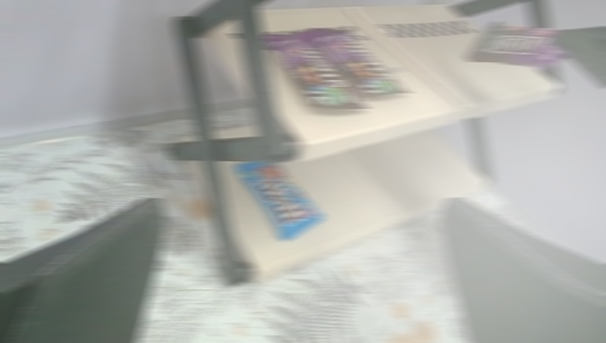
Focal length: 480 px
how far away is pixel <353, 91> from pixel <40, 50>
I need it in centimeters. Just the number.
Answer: 39.5
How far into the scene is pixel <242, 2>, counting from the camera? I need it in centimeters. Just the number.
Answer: 41.9
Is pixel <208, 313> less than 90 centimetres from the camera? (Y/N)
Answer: Y
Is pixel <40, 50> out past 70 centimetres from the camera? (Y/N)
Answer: N
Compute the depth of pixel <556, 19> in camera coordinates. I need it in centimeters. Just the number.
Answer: 76.4
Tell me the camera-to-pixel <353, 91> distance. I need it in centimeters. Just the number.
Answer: 51.7
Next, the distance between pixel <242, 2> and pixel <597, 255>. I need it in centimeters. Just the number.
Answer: 74.4
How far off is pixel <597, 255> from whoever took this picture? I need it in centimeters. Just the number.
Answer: 81.3
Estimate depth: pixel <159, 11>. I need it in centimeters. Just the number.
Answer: 64.3
